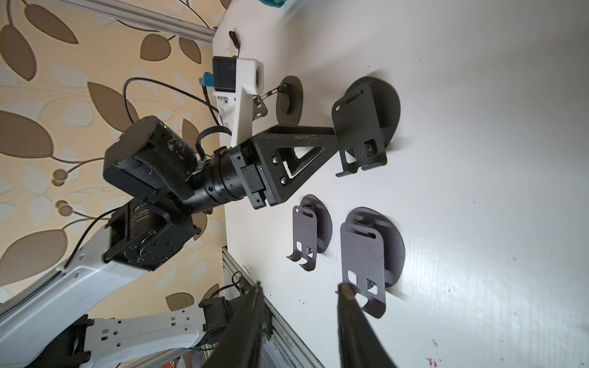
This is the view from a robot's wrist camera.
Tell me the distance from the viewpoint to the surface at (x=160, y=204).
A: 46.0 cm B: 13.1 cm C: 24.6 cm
C
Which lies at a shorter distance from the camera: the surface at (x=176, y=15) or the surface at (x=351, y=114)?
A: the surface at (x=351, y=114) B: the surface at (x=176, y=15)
A
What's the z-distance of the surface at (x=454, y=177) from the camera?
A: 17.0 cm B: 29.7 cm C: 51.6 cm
A
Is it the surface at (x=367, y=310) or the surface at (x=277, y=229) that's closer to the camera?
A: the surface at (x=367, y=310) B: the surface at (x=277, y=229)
A
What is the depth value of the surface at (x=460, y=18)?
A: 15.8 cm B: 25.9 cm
A
